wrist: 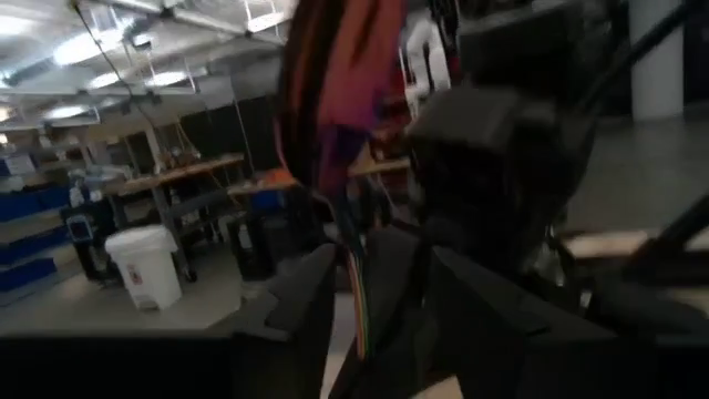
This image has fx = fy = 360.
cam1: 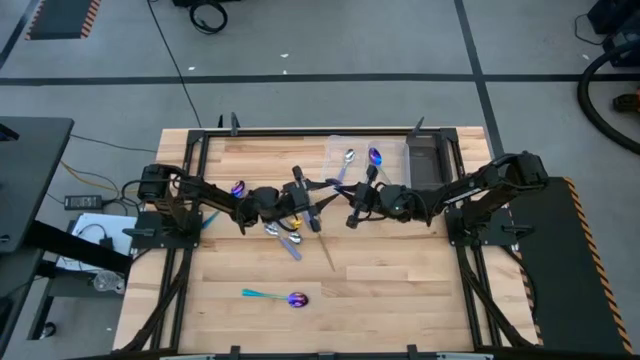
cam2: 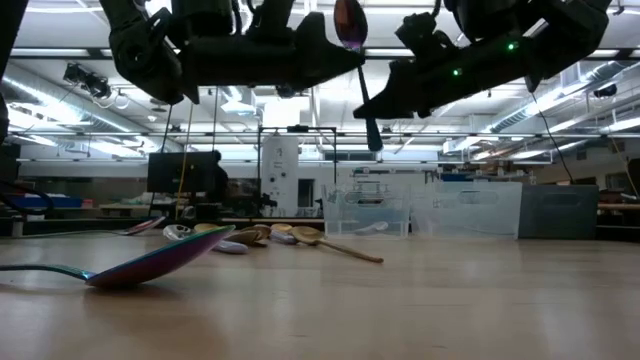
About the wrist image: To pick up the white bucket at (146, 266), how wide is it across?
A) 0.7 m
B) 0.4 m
B
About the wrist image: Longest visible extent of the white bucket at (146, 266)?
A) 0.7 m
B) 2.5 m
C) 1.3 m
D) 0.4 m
A
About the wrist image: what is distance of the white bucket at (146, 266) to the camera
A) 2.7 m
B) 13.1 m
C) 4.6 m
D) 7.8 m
A
